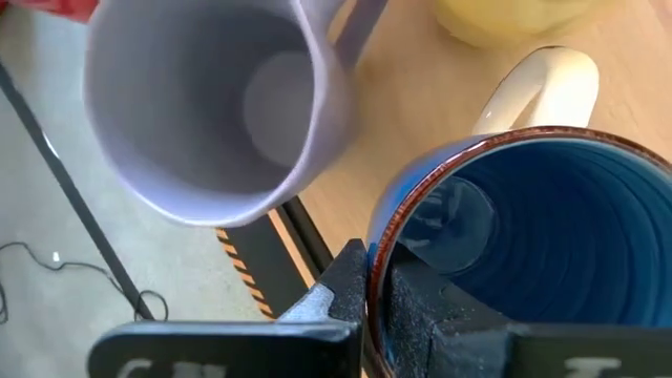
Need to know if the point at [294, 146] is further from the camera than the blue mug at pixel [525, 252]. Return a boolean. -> True
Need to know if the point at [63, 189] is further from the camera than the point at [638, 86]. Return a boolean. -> True
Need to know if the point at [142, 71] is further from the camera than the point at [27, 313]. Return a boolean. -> False
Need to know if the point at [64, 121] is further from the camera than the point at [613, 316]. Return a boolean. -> True
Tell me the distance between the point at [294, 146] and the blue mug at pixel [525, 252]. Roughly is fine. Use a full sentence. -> The 3D distance between the point at [294, 146] and the blue mug at pixel [525, 252] comes to 13 cm.
